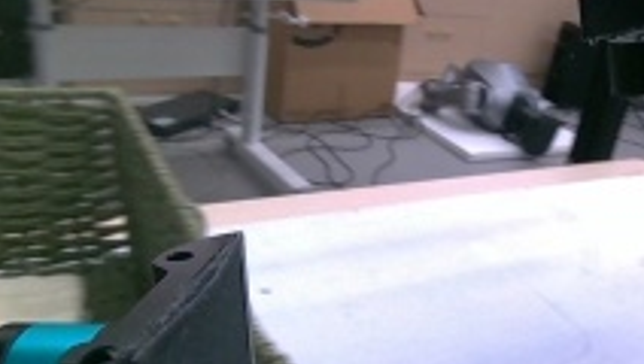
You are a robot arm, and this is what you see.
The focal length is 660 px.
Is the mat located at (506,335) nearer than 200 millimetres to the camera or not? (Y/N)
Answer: N.
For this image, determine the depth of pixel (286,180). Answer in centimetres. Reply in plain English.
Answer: Looking through the camera, pixel (286,180) is about 201.1 centimetres away.
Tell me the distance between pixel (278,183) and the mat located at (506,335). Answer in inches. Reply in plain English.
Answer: From pixel (278,183) to the mat located at (506,335) it is 64.2 inches.
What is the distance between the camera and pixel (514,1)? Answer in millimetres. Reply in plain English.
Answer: Pixel (514,1) lies at roughly 3320 millimetres from the camera.
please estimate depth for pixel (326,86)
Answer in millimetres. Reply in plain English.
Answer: The distance from the camera to pixel (326,86) is 2670 millimetres.
